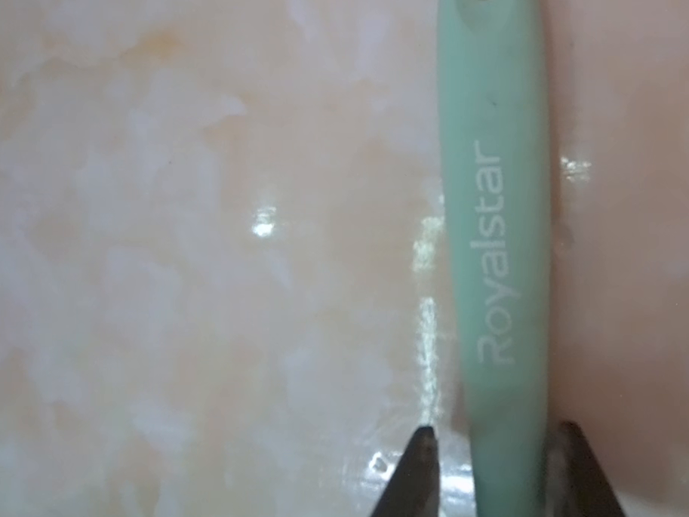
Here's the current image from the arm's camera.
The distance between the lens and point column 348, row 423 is 12cm.
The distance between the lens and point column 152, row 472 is 15cm.
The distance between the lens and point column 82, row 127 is 14cm.
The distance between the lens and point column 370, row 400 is 12cm.
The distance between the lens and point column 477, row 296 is 8cm.
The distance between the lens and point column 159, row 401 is 15cm.
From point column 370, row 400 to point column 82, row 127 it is 9cm.
